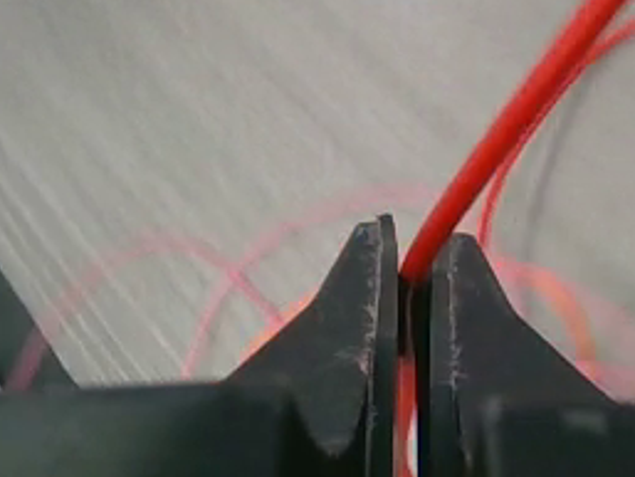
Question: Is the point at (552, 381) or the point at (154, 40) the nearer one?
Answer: It looks like the point at (552, 381) is nearer.

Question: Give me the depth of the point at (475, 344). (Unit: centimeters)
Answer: Depth: 9.8cm.

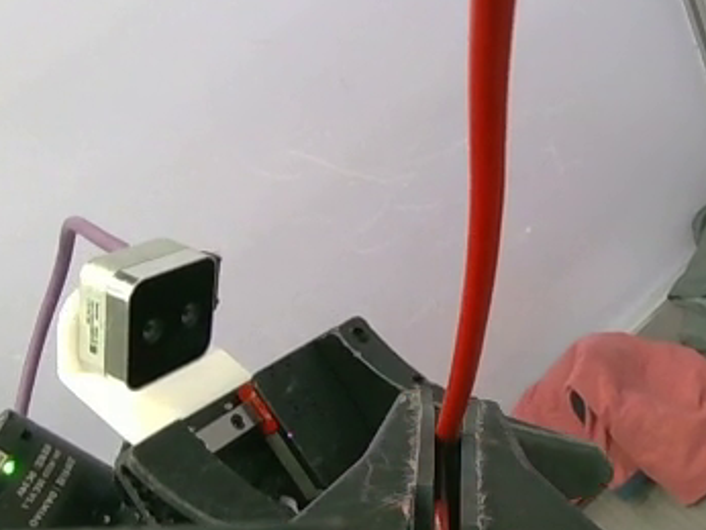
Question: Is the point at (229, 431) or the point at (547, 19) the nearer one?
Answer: It looks like the point at (229, 431) is nearer.

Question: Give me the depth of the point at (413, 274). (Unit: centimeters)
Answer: Depth: 82.8cm.

